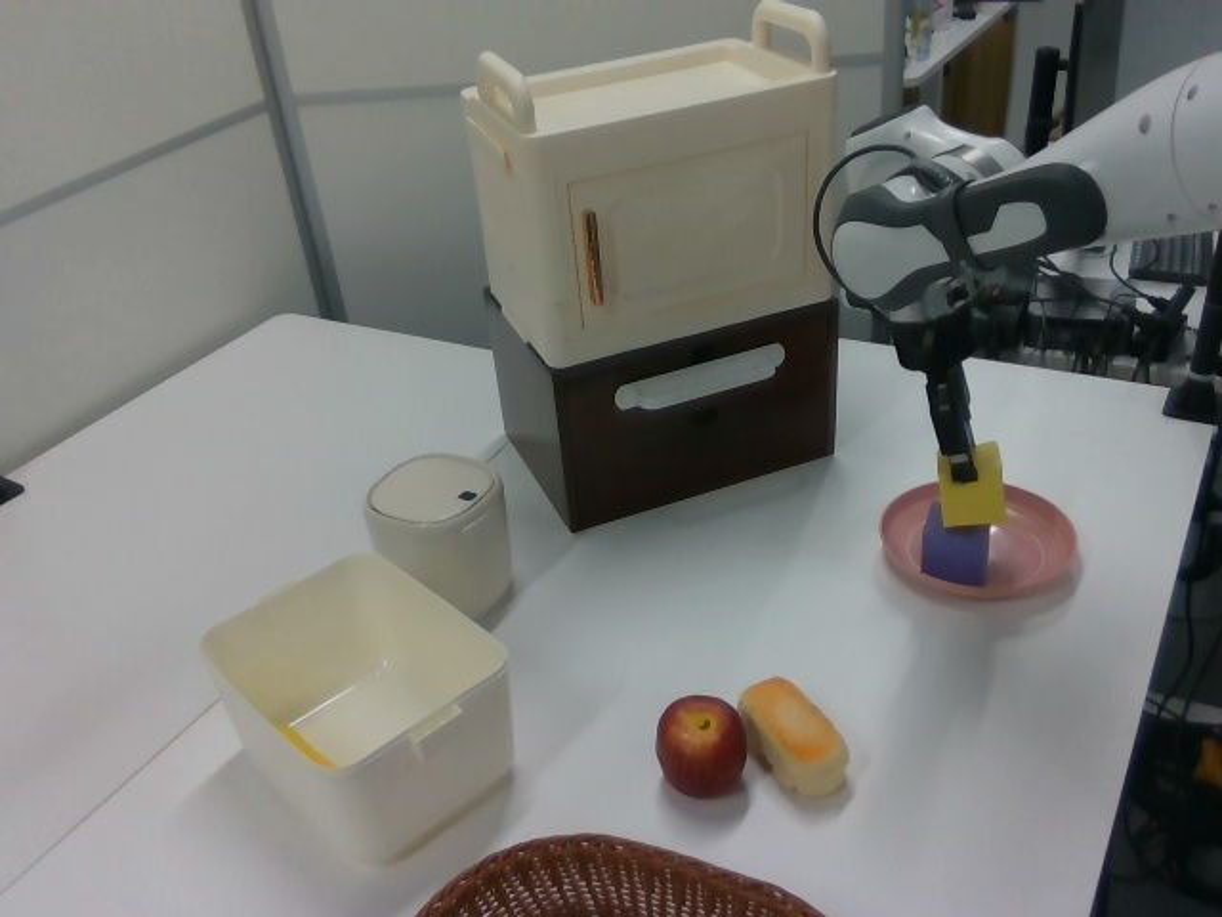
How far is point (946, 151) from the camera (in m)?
0.961
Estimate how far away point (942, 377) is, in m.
1.084
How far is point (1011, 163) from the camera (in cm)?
93.9
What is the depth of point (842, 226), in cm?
93.6
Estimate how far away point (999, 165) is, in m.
0.937
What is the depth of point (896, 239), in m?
0.895
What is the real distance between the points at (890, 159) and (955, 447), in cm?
27.8
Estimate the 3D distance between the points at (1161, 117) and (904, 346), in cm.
38.7
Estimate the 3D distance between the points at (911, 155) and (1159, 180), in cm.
28.3
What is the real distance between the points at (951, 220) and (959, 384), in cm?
28.8
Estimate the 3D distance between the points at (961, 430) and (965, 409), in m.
0.035
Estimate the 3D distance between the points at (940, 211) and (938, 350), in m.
0.244
